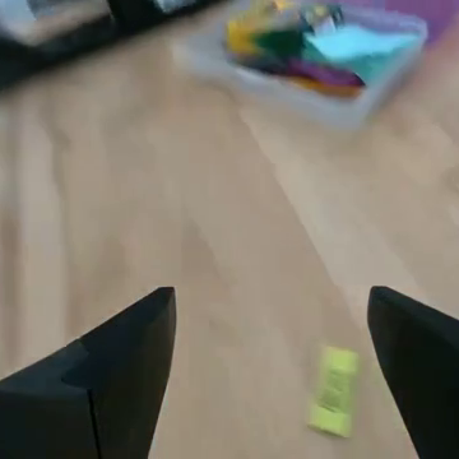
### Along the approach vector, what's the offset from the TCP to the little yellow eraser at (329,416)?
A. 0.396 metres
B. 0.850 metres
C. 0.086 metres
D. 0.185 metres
C. 0.086 metres

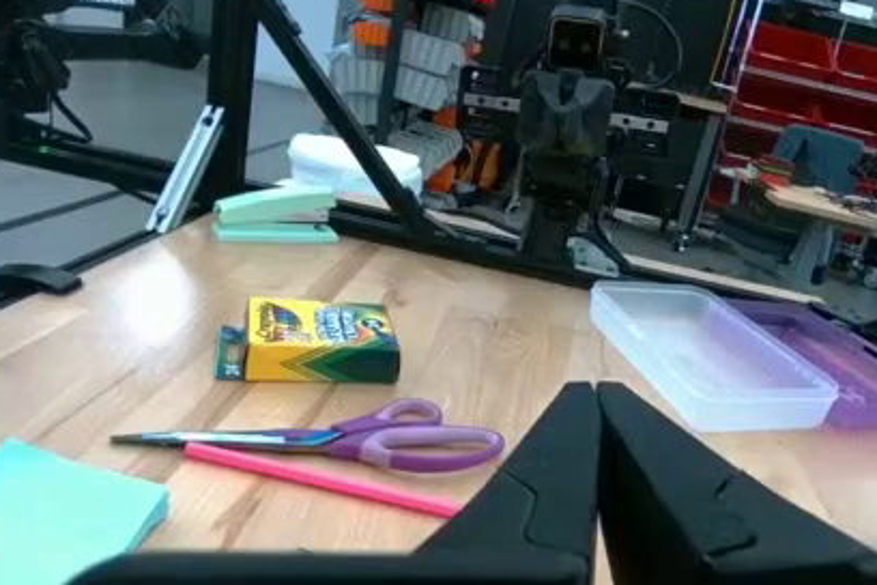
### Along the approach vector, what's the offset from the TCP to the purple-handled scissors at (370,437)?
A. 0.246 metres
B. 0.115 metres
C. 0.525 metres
A. 0.246 metres

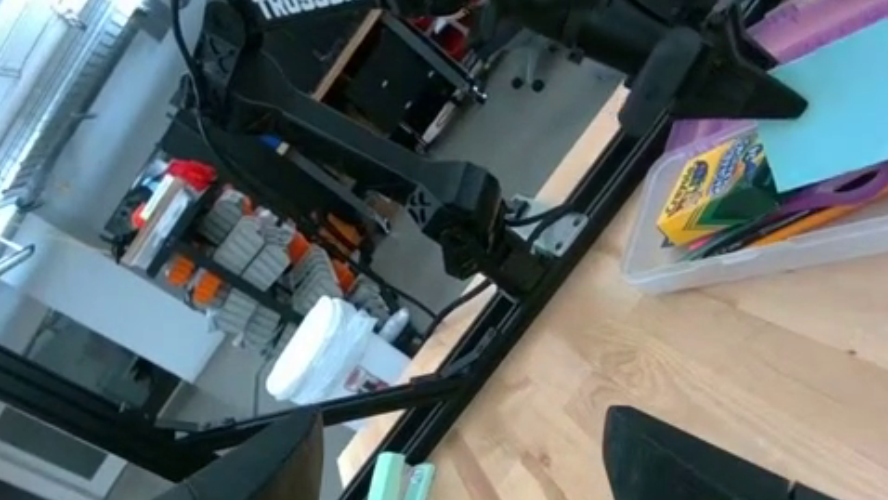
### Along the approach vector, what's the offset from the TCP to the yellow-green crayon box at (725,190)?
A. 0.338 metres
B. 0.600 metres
A. 0.338 metres

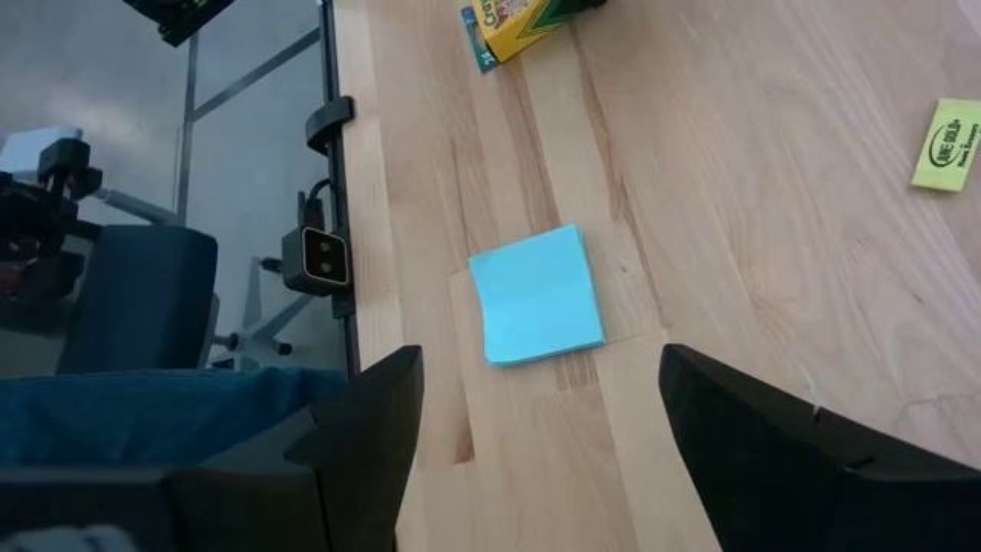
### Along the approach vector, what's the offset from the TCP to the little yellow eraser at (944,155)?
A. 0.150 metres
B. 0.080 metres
A. 0.150 metres

